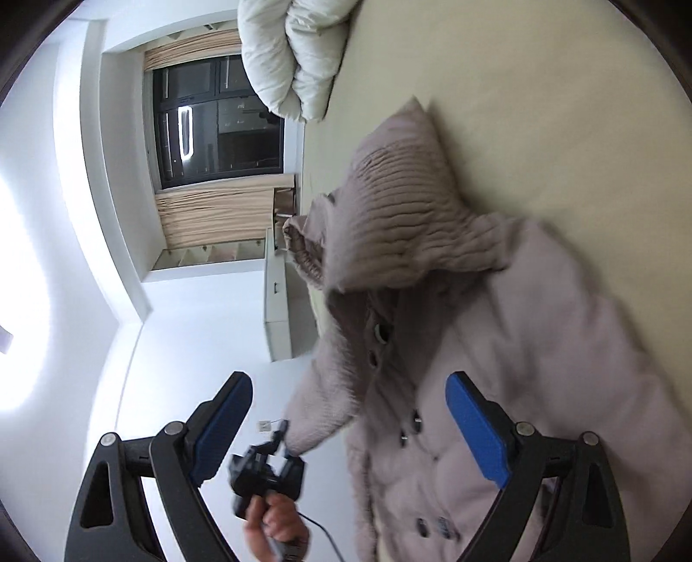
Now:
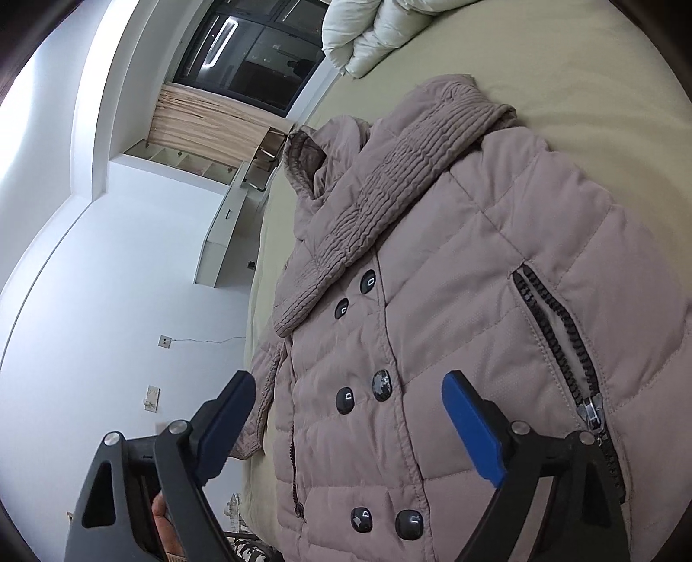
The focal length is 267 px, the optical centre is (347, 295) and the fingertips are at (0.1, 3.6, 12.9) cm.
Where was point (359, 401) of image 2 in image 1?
[433, 533]
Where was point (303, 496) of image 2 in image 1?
out of view
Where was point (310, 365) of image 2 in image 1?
[390, 483]
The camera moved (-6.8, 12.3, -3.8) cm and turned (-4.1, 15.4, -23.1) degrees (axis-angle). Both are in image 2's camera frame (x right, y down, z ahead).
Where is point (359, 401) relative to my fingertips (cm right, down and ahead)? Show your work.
In image 1: (433, 533)
Lens distortion: too large to triangulate
Depth: about 22.1 cm
Right of the camera: about 1.0 cm
Down from the camera: about 9.3 cm
From the fingertips = (right, down, depth) - fingertips = (1.0, 9.3, 22.1) - (0.1, 3.6, 12.9) = (0.9, 5.7, 9.2) cm
Between the fingers? no
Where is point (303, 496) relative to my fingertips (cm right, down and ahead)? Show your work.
In image 1: out of view, so can't triangulate
Depth: about 24.9 cm
Right of the camera: about -5.2 cm
Down from the camera: about 24.1 cm
From the fingertips = (right, down, depth) - fingertips = (-5.2, 24.1, 24.9) - (0.1, 3.6, 12.9) = (-5.3, 20.5, 12.0) cm
Between the fingers? no
